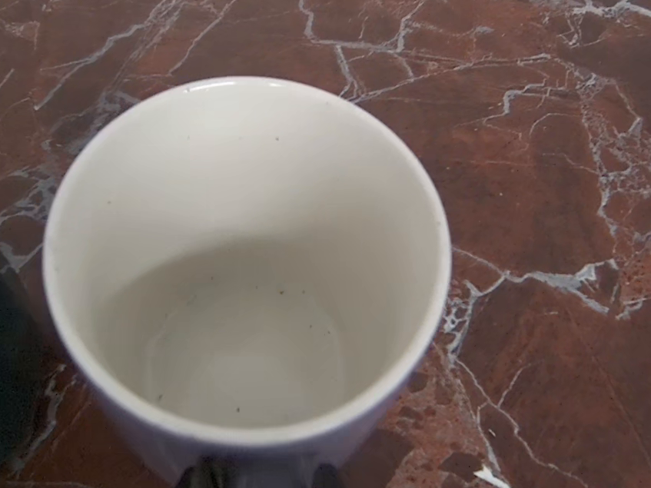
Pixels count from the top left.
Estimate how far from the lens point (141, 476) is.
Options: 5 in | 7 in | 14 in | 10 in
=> 7 in
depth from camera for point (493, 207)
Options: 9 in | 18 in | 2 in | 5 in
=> 9 in
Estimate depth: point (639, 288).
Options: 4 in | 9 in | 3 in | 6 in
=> 9 in
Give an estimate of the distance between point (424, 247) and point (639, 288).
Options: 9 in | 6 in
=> 6 in
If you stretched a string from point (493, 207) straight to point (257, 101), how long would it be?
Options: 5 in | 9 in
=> 5 in
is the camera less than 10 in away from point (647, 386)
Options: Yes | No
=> Yes
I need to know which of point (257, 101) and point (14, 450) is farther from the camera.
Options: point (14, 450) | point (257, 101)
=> point (14, 450)
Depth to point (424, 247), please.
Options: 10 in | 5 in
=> 5 in
